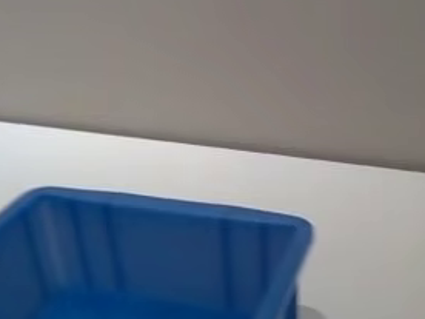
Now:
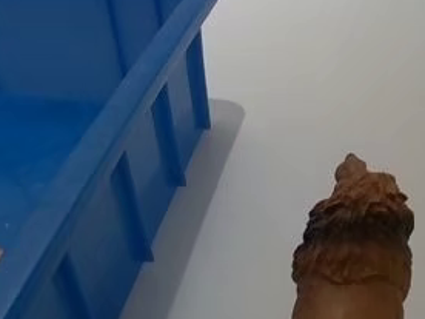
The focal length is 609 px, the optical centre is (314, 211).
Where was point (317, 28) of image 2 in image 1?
[388, 233]
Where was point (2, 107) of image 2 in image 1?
[127, 305]
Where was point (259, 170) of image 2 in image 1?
out of view
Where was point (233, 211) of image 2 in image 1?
out of view
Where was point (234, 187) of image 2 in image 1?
out of view
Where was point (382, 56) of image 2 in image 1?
out of view
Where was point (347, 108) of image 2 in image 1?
out of view
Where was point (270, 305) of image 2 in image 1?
out of view
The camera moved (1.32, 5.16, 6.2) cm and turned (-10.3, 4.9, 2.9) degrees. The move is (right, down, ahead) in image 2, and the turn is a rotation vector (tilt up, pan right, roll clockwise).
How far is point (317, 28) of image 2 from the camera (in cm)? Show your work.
Match in image 1: (388, 233)
Lens distortion: small
Without the rotation = (388, 233) rotated by (10.3, -4.9, -2.9) degrees = (334, 121)
Parallax in y = 121 - 28 = 93 px
Pixels from centre = 121 - 211 = -90 px
Depth = (focal length × move down - pixels from centre × move ahead) / parallax = (609 × 5.16 - (-90) × 6.2) / 93 = (3142.44 - (-558)) / 93 = 3700.44 / 93 = 39.8 cm
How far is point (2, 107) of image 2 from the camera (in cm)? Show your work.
Match in image 1: (127, 305)
Lens distortion: small
Without the rotation = (127, 305) rotated by (10.3, -4.9, -2.9) degrees = (73, 207)
Parallax in y = 207 - 107 = 100 px
Pixels from centre = 207 - 211 = -4 px
Depth = (focal length × move down - pixels from centre × move ahead) / parallax = (609 × 5.16 - (-4) × 6.2) / 100 = (3142.44 - (-24.8)) / 100 = 3167.24 / 100 = 31.7 cm
